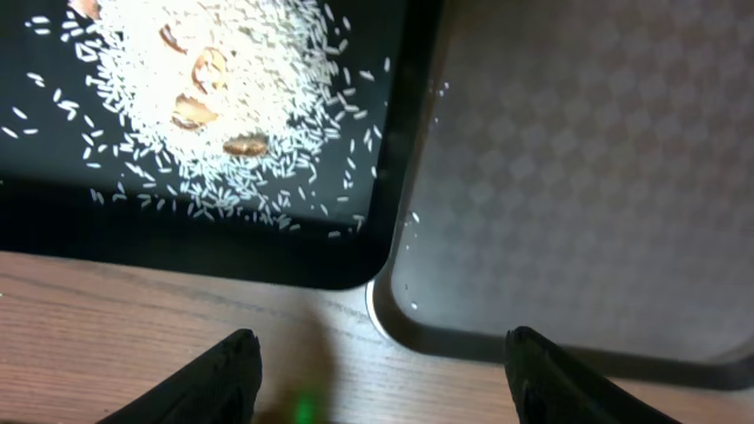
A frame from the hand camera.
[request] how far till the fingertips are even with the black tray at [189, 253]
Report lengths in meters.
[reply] 0.087
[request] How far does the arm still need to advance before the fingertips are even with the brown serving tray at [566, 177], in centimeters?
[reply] 12.7
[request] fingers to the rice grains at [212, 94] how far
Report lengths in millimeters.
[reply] 147
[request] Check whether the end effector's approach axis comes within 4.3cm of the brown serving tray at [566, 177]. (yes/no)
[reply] no
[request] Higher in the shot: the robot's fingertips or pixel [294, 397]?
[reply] the robot's fingertips
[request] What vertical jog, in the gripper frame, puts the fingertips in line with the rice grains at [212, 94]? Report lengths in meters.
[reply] up by 0.043
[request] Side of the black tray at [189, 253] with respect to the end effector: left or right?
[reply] left
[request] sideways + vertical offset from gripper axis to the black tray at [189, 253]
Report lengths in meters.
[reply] left by 0.093; down by 0.028
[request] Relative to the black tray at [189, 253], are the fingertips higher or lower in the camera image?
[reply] lower
